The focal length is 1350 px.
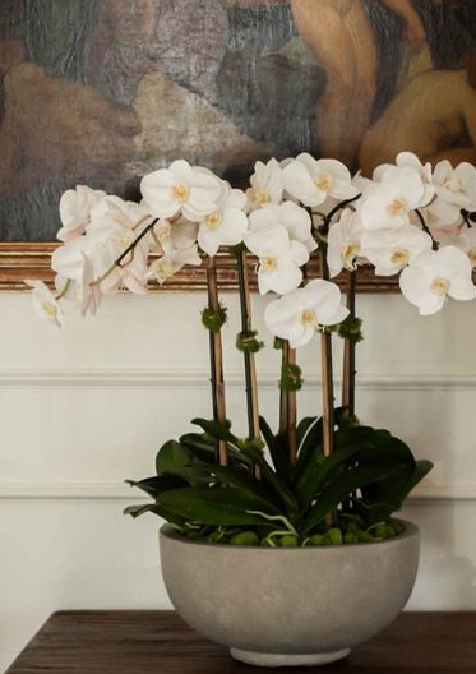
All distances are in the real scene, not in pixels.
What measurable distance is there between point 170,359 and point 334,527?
0.53 m

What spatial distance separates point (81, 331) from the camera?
91.6 inches

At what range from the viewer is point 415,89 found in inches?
87.8

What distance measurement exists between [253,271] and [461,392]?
1.36 ft

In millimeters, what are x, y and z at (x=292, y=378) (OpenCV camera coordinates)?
(78, 58, 1919)

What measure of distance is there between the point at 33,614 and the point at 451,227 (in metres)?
1.00

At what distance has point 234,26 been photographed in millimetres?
2248

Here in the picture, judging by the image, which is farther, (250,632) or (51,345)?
(51,345)

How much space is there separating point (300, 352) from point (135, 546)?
0.43m

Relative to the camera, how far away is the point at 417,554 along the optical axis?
1958mm

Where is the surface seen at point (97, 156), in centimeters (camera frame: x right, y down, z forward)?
(-24, -30, 228)

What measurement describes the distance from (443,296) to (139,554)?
82 cm

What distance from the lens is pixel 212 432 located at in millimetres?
1944

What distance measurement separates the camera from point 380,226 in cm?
178

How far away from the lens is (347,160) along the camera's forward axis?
2246 millimetres

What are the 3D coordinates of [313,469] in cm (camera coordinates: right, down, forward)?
(11, 18, 189)

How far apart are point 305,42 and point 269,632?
3.18 ft

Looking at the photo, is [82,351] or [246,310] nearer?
[246,310]

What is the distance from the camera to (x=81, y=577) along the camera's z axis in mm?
2359

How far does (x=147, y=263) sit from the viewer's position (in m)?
2.05
